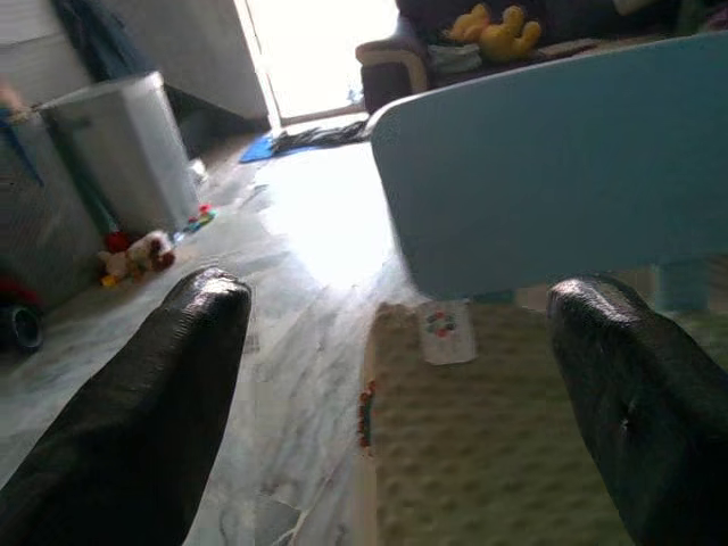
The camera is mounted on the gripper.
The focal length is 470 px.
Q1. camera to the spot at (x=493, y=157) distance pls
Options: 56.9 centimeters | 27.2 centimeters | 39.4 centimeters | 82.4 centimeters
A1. 39.4 centimeters

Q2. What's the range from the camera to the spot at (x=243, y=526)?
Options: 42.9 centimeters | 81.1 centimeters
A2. 81.1 centimeters

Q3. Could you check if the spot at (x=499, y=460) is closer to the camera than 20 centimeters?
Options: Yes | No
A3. No

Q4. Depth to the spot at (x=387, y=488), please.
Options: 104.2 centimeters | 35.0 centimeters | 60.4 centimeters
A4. 35.0 centimeters

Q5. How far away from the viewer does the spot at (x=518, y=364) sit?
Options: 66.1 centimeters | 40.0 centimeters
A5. 40.0 centimeters

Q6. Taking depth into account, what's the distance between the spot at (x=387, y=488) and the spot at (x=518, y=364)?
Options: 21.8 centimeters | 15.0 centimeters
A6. 15.0 centimeters

